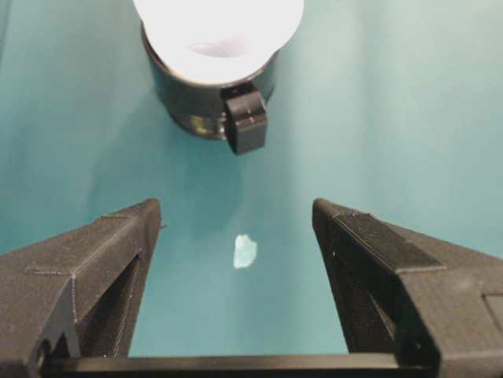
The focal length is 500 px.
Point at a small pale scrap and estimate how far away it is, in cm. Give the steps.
Position in the image: (244, 250)
Edge pixels: (243, 268), (247, 235)
Size in the image = sqrt((247 - 243)^2 + (268 - 235)^2) = 33 px
Physical size ≈ 1.9 cm
Distance = focal length * physical size / size in the image = 500 * 1.9 / 33 = 28.8 cm
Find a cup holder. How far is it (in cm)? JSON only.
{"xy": [206, 106], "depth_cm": 25.2}
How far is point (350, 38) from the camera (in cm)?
32.8
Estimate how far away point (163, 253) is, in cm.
27.2
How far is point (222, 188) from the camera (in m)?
0.29
